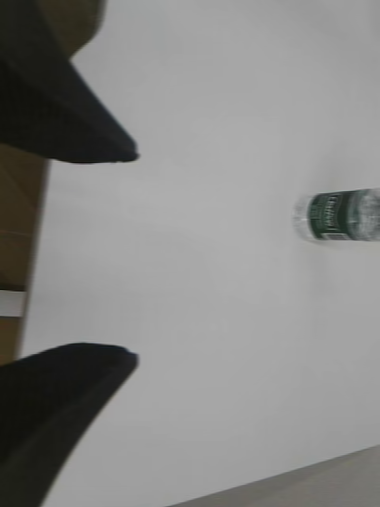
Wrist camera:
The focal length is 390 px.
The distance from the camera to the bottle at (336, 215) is 44.4 centimetres.
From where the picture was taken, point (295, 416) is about 51.6 centimetres away.
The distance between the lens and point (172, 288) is 39.3 centimetres.
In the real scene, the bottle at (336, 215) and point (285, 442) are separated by 29.7 centimetres, point to point.
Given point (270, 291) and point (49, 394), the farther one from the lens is point (270, 291).
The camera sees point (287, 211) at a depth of 49.2 centimetres.
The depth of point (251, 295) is 46.0 centimetres.
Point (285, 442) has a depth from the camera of 50.6 centimetres.
